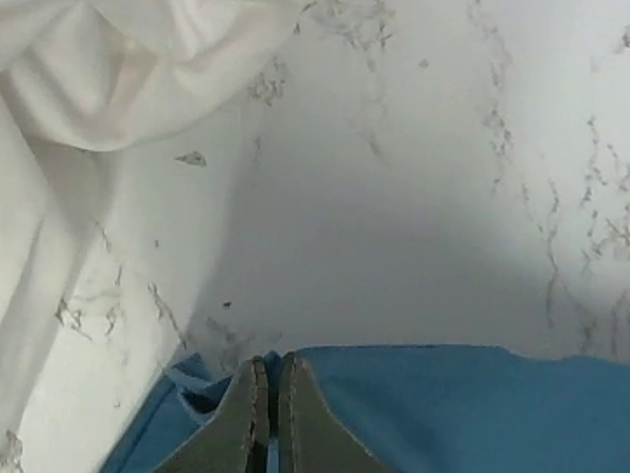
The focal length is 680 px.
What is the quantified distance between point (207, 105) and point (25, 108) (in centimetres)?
6.4

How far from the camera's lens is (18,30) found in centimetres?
17.2

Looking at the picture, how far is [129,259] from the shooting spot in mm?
273

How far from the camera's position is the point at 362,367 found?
0.286 metres

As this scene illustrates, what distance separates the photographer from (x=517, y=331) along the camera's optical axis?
1.057ft

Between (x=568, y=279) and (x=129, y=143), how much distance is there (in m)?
0.212

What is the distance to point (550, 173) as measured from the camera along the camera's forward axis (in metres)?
0.314

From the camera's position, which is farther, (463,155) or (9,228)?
(463,155)

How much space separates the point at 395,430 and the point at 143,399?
0.355 ft

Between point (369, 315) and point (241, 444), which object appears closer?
point (241, 444)

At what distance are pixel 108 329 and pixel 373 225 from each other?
0.393 ft

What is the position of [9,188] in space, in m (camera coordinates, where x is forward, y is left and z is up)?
(0.195, 0.089, 0.014)

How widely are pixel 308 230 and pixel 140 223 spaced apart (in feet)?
0.229

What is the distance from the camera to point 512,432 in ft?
0.983

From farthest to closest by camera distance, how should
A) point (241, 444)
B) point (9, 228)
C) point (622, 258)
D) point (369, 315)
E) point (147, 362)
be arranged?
point (622, 258), point (369, 315), point (147, 362), point (9, 228), point (241, 444)

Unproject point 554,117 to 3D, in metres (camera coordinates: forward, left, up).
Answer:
(0.310, -0.105, 0.052)

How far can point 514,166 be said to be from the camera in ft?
1.014

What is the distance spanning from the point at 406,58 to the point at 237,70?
0.081 meters

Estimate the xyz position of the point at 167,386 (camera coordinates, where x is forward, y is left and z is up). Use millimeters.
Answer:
(283, 62, -64)

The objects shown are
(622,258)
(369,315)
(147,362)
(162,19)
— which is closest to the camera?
(162,19)

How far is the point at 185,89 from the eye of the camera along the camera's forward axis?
237 mm

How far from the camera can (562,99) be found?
31.0 centimetres
